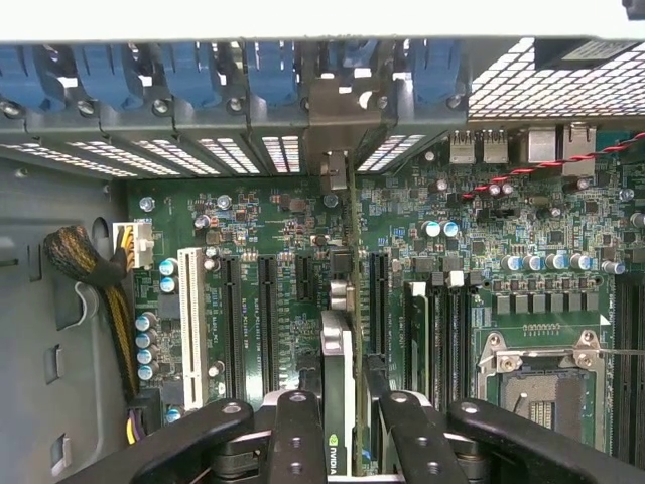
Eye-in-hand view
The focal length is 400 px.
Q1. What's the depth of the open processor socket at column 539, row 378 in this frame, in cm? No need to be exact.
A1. roughly 23 centimeters

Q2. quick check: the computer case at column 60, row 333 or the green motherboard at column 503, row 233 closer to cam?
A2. the computer case

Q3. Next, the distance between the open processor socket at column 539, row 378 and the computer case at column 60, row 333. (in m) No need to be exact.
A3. roughly 0.25 meters

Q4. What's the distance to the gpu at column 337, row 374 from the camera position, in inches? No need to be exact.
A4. roughly 6 inches

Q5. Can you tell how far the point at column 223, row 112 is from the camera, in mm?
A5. roughly 109 millimeters

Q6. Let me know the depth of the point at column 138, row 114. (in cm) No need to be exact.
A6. roughly 11 centimeters

